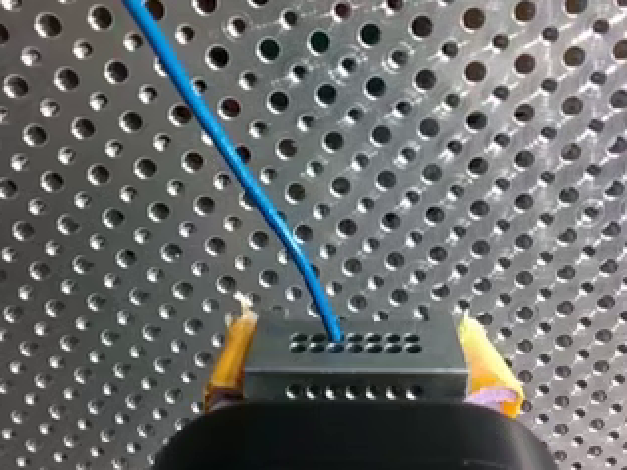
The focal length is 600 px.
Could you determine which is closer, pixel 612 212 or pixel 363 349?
pixel 363 349

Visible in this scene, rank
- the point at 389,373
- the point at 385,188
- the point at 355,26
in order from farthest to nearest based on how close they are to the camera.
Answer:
the point at 385,188 → the point at 355,26 → the point at 389,373

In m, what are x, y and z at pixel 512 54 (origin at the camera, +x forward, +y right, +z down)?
(0.239, 0.080, -0.072)

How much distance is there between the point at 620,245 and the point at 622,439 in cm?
12.5

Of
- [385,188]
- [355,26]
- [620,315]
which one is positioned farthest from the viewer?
[620,315]

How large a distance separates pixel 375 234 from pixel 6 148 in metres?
0.16

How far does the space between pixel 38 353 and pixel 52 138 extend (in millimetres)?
111

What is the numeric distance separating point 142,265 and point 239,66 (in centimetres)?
10.2

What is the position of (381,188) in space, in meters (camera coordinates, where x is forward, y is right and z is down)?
(0.263, 0.030, -0.021)

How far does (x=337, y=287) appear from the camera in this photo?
289 millimetres

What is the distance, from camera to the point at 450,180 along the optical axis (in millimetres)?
261

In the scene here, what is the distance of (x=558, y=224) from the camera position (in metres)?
0.27

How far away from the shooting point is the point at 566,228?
0.889 ft

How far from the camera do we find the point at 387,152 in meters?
0.26

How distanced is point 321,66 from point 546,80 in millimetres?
94

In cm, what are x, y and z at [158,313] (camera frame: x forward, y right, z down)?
(29.1, -7.4, 3.8)

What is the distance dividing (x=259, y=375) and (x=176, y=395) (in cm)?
22.9

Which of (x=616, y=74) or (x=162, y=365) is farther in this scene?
(x=162, y=365)

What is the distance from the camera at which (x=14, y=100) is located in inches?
9.75

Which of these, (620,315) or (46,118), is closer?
(46,118)

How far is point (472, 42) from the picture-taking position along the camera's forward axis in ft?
0.78

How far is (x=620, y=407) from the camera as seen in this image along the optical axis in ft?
1.05

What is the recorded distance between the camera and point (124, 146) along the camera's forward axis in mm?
256
